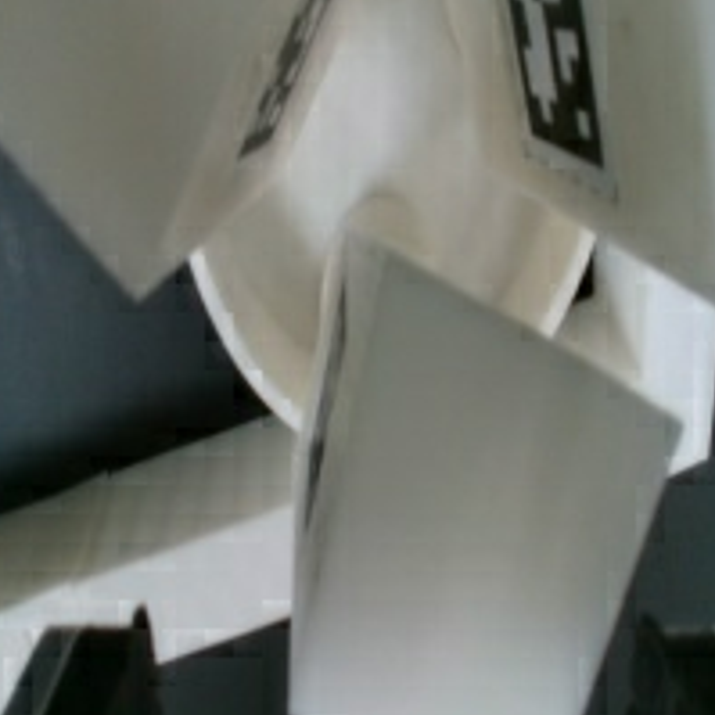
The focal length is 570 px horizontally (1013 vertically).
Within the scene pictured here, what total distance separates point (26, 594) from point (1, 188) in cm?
6.2

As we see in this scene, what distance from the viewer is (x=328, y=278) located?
148 mm

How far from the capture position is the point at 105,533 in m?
0.160

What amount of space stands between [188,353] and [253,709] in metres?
0.081

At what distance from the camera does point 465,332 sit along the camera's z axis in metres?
0.063

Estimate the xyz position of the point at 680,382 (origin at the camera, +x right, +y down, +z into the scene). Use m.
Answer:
(0.084, 0.004, 0.148)

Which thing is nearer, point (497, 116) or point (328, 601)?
point (328, 601)

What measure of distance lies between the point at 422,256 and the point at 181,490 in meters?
0.078

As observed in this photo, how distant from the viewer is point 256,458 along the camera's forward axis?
164 mm

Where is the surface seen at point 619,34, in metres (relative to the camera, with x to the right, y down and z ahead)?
(0.035, -0.024, 0.077)

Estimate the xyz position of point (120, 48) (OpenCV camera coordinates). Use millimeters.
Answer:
(-26, -19, 61)

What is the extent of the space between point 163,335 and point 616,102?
0.127 m

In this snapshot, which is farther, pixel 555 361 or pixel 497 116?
pixel 497 116

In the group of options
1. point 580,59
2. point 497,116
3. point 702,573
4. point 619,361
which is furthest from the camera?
point 702,573

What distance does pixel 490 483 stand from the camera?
6.8 centimetres

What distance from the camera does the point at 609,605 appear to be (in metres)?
0.072

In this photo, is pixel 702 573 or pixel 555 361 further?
pixel 702 573

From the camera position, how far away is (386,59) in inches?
5.63

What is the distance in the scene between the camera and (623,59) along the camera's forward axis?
3.07 inches

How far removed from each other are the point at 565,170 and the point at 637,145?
0.068 feet

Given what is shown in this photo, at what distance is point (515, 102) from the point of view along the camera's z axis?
11.1 cm

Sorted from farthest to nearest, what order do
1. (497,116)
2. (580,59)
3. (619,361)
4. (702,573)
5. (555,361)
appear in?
1. (702,573)
2. (619,361)
3. (497,116)
4. (580,59)
5. (555,361)
